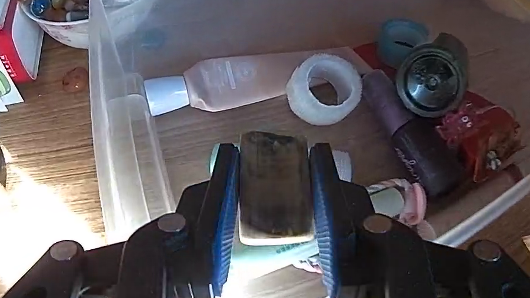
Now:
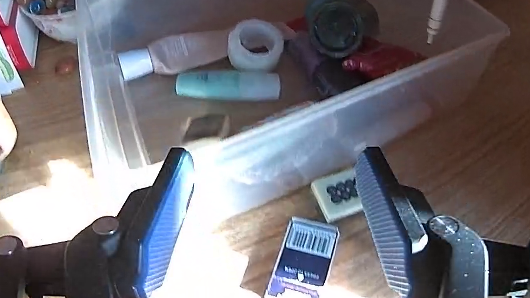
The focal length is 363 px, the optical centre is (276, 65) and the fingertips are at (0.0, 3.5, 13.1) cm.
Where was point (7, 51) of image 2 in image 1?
[0, 60]
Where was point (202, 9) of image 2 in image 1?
[255, 25]
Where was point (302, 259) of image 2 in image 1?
out of view
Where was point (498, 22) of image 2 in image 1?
out of view
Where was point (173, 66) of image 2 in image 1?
[215, 102]
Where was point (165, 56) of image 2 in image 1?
[205, 88]
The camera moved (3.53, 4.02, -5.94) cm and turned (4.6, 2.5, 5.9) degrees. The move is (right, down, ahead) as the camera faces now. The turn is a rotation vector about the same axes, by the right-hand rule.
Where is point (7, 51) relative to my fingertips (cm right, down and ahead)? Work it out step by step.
In image 1: (0, 60)
Lens distortion: too large to triangulate
Estimated depth ≈ 22.7 cm
Right of the camera ≈ -21.2 cm
Down from the camera ≈ -1.1 cm
Offset = (right, down, depth) − fingertips = (-21.2, -1.1, 22.7) − (0.0, 3.5, 13.1) = (-21.2, -4.6, 9.6) cm
Would closing now pinch that exact spot? no
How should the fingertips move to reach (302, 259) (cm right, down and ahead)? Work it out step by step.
In image 1: out of view, so can't triangulate
Estimated depth ≈ 16.5 cm
Right of the camera ≈ 1.3 cm
Down from the camera ≈ 9.9 cm
Offset = (right, down, depth) − fingertips = (1.3, 9.9, 16.5) − (0.0, 3.5, 13.1) = (1.3, 6.4, 3.4) cm
Would closing now pinch that exact spot? no
